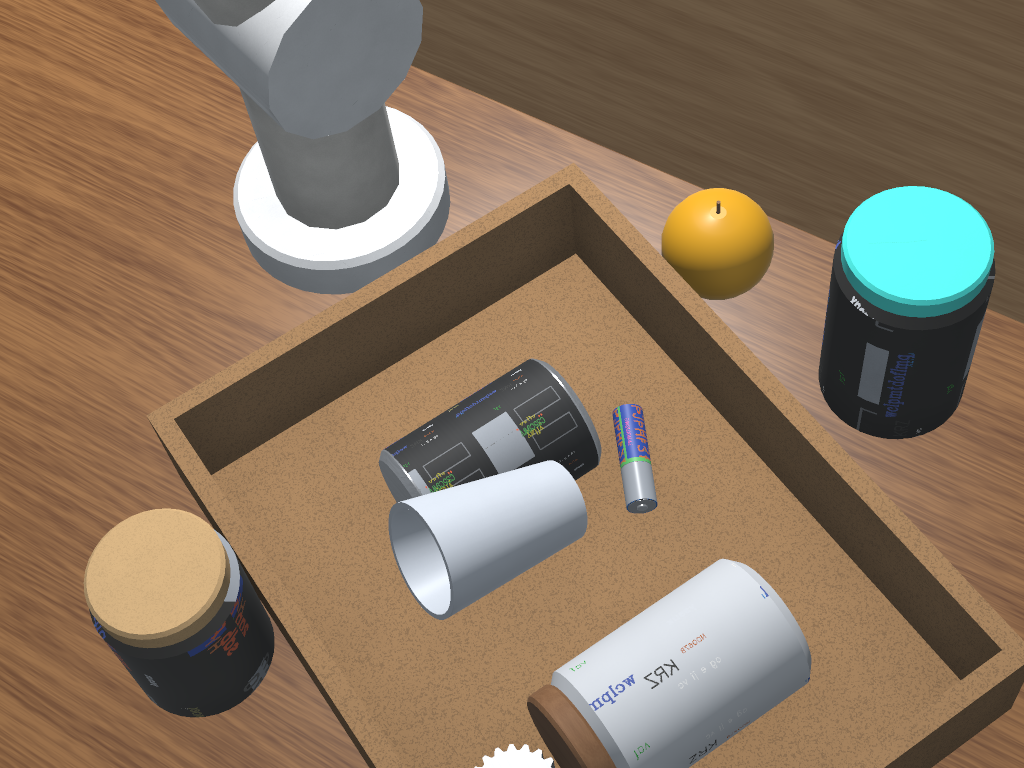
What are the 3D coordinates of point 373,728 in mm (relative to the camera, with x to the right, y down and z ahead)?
(-70, 174, 815)

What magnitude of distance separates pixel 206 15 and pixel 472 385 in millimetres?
273

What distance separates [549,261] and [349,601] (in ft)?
0.84

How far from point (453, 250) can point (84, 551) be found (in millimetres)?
285

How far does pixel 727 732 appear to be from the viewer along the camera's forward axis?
825 mm

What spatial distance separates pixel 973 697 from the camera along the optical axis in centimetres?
79.6

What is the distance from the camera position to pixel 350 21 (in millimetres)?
880

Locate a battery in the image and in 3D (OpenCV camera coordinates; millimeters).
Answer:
[634,459], at (71, 44, 944)

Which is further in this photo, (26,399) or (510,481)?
(26,399)

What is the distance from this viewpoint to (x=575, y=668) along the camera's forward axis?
0.82 m

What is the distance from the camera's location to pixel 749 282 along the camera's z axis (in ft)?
3.25

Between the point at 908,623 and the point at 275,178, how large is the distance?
46.7 centimetres

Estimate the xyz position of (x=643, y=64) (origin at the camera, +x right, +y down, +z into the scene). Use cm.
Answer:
(11.1, -26.9, 136.3)

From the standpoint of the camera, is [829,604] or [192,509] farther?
[192,509]

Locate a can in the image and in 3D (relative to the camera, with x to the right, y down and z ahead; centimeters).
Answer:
(495, 435), at (-0.9, 2.9, 89.7)

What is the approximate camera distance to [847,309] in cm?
87.6

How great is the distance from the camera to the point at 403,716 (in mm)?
893

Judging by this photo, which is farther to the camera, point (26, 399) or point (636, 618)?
point (26, 399)

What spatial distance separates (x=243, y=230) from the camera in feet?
3.44
